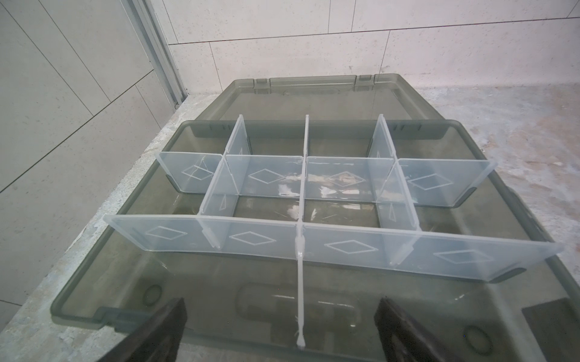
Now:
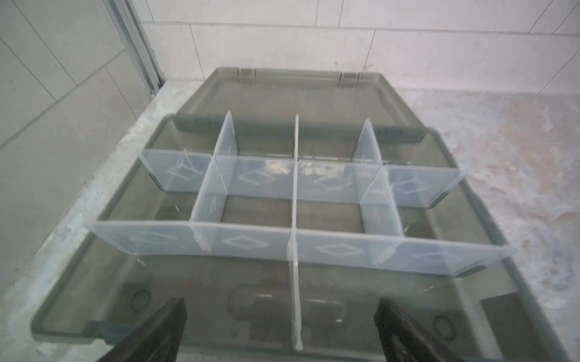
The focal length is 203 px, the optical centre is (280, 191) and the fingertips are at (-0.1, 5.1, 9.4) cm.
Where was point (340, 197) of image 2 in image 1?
[354, 195]
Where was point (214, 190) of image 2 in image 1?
[225, 188]
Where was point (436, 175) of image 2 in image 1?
[460, 167]
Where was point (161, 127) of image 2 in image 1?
[179, 133]
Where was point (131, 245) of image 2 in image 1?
[146, 240]
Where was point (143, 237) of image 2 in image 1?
[156, 232]
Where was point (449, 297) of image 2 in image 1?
[483, 305]
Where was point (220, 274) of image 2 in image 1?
[229, 271]
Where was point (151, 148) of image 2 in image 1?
[168, 151]
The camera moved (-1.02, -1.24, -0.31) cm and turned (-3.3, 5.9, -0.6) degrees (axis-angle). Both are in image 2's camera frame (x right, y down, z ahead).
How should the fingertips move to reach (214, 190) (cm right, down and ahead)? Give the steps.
Match in image 1: (225, 188)
Lens distortion: small
Corrected for the turn = (225, 188) rotated by (3.3, -5.9, 0.6) degrees = (202, 175)
Shift in y = 175 − 190 = -15 px
Pixels from centre = 175 − 191 = -16 px
Depth = (focal length × move down − pixels from centre × move ahead) ÷ shift = (203 × (-1.24) − (-16) × (-0.31)) ÷ (-15) = (-251.72 − 4.96) ÷ (-15) = -256.68 ÷ (-15) = 17.1 cm
Right of the camera = (x − centre x) × depth ÷ focal length = (214 − 280) × 17.1 ÷ 203 = -5.6 cm
Down from the camera = (y − centre y) × depth ÷ focal length = (190 − 191) × 17.1 ÷ 203 = -0.1 cm
Offset = (right, down, depth) − fingertips = (-5.6, -0.1, 17.1) − (-0.1, 5.1, 9.4) = (-5.5, -5.2, 7.7) cm
Between the fingers? no
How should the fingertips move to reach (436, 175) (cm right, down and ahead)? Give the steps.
Match in image 1: (460, 167)
Lens distortion: small
Corrected for the turn = (460, 167) rotated by (3.3, -5.9, 0.6) degrees = (427, 159)
Shift in y = 159 − 175 = -16 px
Pixels from centre = 159 − 191 = -32 px
Depth = (focal length × move down − pixels from centre × move ahead) ÷ shift = (203 × (-1.24) − (-32) × (-0.31)) ÷ (-16) = (-251.72 − 9.92) ÷ (-16) = -261.64 ÷ (-16) = 16.4 cm
Right of the camera = (x − centre x) × depth ÷ focal length = (436 − 280) × 16.4 ÷ 203 = 12.6 cm
Down from the camera = (y − centre y) × depth ÷ focal length = (175 − 191) × 16.4 ÷ 203 = -1.3 cm
Offset = (right, down, depth) − fingertips = (12.6, -1.3, 16.4) − (-0.1, 5.1, 9.4) = (12.7, -6.4, 7.0) cm
Between the fingers? no
